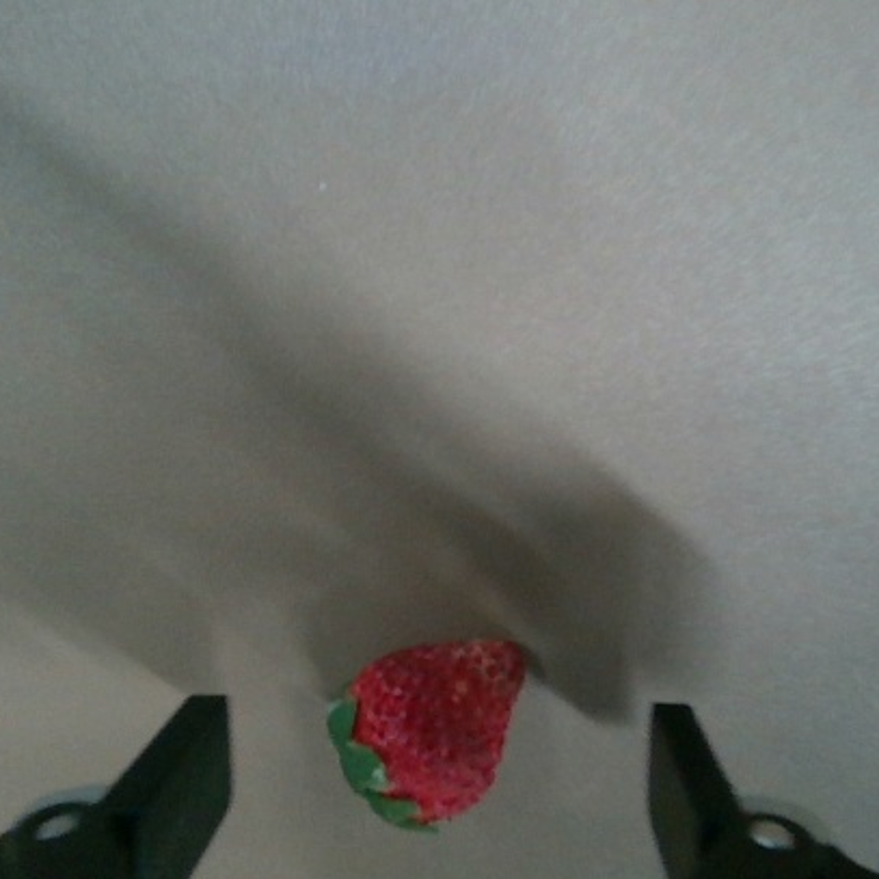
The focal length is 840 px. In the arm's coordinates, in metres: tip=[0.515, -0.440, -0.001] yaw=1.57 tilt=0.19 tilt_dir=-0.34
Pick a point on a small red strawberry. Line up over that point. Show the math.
Small red strawberry: pixel (422, 724)
Going straight down, the gripper lands at: (440, 759)
Error right in the picture ≈ 0.000 m
Error up in the picture ≈ 0.019 m
Picture right, in the arm's axes = (cos(yaw), sin(yaw)) = (cos(1.57), sin(1.57)) = (0.001, 1.000)
Picture up, in the arm's axes = (-sin(yaw), cos(yaw)) = (-1.000, 0.001)
Move = error right × picture right + error up × picture up = 0.000 × (0.001, 1.000) + 0.019 × (-1.000, 0.001) = (-0.019, 0.000) m
Target = tip + move = (0.515, -0.440) + (-0.019, 0.000) = (0.496, -0.440) m
Distance to move = √((-0.019)² + 0.000²) = 0.019 m
Lined up already (within 0.02 m)? 0.019 < 0.02, so yes
